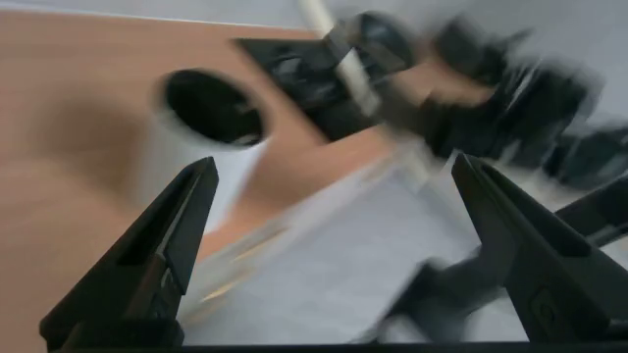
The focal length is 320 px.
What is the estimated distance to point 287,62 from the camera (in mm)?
1005

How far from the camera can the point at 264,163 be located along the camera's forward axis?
67.3 centimetres

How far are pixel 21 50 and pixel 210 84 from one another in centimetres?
38.6

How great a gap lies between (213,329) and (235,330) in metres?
0.08

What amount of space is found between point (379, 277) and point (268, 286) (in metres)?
0.69

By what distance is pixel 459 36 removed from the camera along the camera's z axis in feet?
5.99

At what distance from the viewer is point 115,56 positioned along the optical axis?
24.87 inches

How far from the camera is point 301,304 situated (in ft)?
4.66

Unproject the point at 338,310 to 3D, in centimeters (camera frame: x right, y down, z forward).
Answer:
(12.2, 61.1, 151.1)

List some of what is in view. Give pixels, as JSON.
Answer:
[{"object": "holder", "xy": [200, 137]}]

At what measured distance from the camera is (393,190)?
7.452 feet

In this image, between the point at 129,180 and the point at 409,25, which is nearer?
the point at 129,180

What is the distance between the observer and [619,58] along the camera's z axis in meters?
1.74

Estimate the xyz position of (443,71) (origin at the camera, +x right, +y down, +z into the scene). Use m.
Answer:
(0.741, -0.624, 1.804)

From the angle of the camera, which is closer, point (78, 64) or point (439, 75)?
point (78, 64)

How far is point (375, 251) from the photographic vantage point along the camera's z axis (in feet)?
6.09

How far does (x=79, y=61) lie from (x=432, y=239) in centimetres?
218.3

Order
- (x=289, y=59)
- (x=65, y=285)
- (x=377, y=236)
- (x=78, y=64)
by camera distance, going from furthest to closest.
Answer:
(x=377, y=236), (x=289, y=59), (x=78, y=64), (x=65, y=285)
